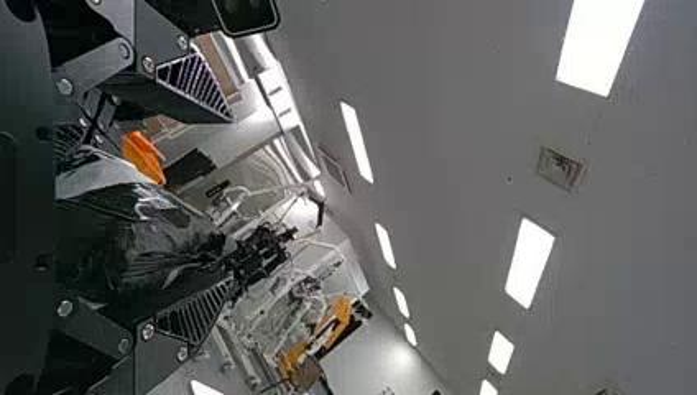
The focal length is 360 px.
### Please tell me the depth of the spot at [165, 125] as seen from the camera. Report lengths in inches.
Roughly 142.7in.

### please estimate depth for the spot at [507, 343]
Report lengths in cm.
Roughly 438.4cm.

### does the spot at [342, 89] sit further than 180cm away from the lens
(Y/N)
Y.

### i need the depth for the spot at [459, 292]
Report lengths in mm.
The camera is 4697mm from the spot at [459, 292].

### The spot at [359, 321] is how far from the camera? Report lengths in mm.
About 8170mm.

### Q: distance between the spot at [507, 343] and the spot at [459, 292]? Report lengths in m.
About 0.809m.

